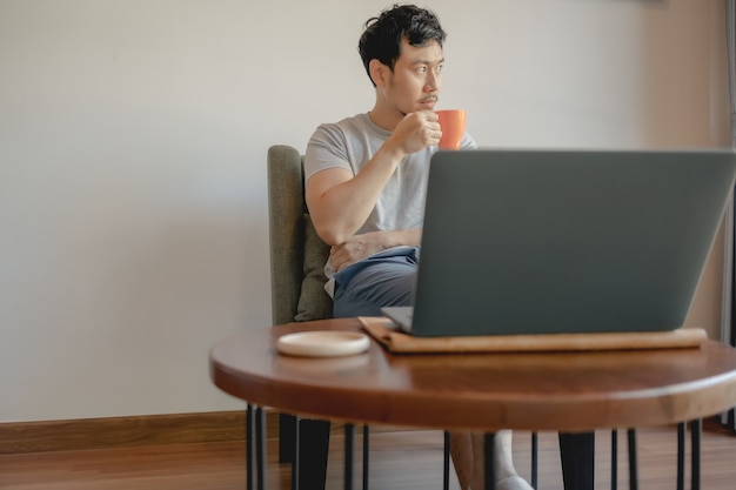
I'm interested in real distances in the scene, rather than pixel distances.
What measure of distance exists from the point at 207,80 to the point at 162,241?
487 mm

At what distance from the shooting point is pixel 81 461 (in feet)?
6.36

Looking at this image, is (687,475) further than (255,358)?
Yes

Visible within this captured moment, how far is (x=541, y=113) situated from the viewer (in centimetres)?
234

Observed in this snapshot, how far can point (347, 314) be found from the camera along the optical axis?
1.46m

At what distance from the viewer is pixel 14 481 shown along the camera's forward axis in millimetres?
1784

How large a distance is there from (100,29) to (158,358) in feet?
3.13

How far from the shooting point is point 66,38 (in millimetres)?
2012

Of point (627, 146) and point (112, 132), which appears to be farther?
point (627, 146)

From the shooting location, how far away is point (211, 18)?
6.87 ft

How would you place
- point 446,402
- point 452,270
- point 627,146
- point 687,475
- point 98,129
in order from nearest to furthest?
point 446,402
point 452,270
point 687,475
point 98,129
point 627,146

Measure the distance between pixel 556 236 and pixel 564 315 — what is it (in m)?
0.10

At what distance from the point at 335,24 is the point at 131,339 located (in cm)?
111

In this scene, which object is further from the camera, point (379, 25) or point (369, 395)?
point (379, 25)

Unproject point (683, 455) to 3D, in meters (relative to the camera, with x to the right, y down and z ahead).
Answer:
(0.36, 0.24, 0.83)

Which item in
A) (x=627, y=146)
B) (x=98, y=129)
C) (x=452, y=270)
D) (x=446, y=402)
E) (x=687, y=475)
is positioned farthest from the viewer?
(x=627, y=146)

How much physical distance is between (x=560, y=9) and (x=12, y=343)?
6.42ft

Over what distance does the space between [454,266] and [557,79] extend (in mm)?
1839

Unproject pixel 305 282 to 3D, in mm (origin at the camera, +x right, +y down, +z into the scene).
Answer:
(-155, 92, 1768)

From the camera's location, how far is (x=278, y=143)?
2.16 m

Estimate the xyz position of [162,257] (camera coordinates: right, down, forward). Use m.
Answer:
(-0.60, 0.04, 2.09)

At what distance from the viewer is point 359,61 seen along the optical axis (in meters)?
2.20

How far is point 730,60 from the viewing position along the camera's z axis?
2.38m
